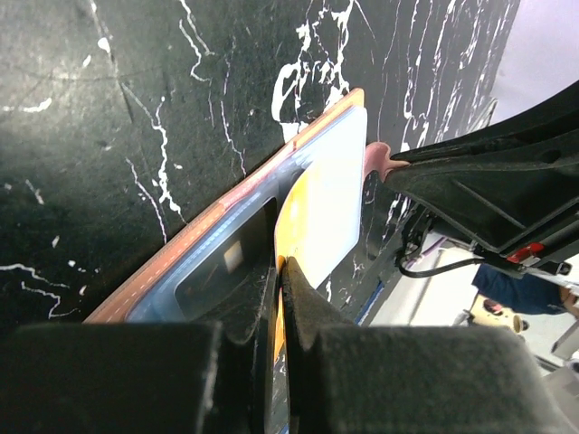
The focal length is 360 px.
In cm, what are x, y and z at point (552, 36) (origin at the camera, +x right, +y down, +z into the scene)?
(38.9, -26.4, 50.6)

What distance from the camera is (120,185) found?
89 millimetres

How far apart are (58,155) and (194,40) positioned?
4.4 cm

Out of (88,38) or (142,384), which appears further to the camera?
(88,38)

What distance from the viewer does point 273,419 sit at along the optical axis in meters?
0.26

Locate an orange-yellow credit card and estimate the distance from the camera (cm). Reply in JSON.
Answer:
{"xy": [317, 208], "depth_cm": 16.8}

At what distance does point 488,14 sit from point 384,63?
0.831 feet

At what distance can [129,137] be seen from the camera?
0.282 feet

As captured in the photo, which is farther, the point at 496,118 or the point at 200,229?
the point at 496,118

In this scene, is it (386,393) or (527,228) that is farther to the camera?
(527,228)

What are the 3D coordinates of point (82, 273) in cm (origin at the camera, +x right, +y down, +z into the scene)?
(-5.0, 1.4, 8.9)

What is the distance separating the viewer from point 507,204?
19.5 centimetres

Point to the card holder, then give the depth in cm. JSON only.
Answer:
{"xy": [182, 266], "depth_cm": 10.7}

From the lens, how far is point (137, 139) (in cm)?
8.8

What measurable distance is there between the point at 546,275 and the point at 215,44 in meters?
0.44

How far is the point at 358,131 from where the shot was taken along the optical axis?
0.17 metres

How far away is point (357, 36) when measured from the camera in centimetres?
15.7

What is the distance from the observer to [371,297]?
390 millimetres

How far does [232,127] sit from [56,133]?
5.3cm
